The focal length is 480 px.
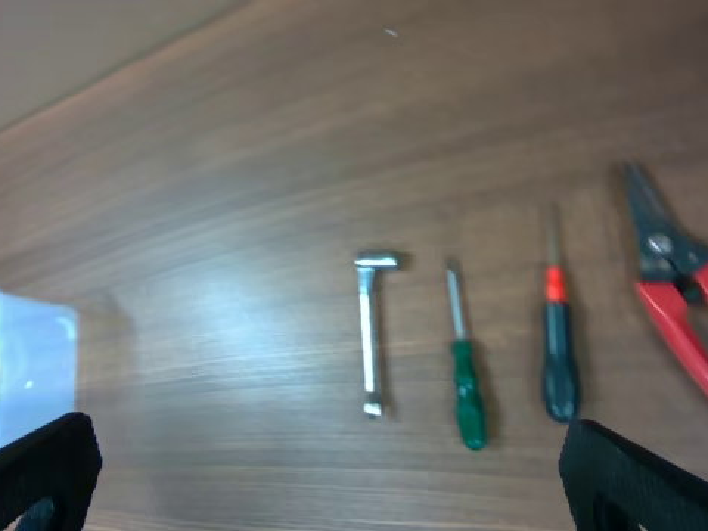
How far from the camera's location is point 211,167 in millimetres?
483

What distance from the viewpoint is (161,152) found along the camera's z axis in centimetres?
51.8

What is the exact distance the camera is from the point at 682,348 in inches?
11.33

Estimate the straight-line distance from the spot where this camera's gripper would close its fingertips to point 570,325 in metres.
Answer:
0.27

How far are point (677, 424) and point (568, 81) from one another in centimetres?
24.2

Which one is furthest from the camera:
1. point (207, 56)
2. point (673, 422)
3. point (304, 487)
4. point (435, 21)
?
point (207, 56)

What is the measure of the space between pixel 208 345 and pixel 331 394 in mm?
134

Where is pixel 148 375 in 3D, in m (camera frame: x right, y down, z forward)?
(-0.204, 0.109, 0.463)

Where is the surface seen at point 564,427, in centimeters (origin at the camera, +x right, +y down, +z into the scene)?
(13.6, 10.5, 31.7)

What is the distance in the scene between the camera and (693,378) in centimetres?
28.8

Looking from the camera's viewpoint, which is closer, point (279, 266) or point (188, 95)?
point (279, 266)

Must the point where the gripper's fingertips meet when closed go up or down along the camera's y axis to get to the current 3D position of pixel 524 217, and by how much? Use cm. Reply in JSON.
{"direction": "up", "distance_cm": 6.9}

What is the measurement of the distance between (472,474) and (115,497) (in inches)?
13.57

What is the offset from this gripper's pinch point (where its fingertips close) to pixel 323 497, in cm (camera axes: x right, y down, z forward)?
(-1.9, 14.6, 27.6)

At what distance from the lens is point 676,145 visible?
0.32 m

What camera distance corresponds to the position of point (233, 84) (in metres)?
0.49

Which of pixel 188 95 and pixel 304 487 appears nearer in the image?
pixel 304 487

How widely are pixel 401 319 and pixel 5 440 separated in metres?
0.38

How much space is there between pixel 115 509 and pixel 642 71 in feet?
1.90

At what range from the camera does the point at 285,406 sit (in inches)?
15.68

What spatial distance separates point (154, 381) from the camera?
18.09 inches

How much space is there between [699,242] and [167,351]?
1.438ft

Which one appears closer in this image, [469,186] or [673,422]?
[673,422]

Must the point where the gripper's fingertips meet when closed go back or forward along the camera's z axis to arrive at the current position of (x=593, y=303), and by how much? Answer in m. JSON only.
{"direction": "forward", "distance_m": 0.230}

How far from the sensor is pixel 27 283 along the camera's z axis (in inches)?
22.44

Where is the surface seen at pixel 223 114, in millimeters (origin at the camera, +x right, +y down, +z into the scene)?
(-136, -157, 490)

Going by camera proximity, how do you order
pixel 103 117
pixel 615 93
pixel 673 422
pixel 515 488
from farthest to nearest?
pixel 103 117 > pixel 615 93 > pixel 515 488 > pixel 673 422
